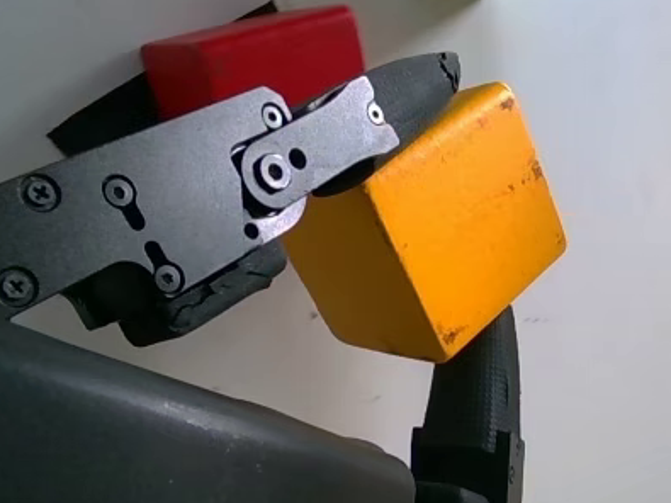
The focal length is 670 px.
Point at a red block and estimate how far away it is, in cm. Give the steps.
Pixel: (301, 55)
Edges: (153, 86), (360, 45)
Size in the image = sqrt((360 - 153)^2 + (86 - 45)^2) = 211 px
Real size ≈ 6.4 cm
Distance = focal length * real size / size in the image = 670 * 6.4 / 211 = 20.3 cm
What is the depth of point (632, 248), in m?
0.394
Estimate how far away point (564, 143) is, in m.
0.333
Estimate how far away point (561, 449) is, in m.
0.409
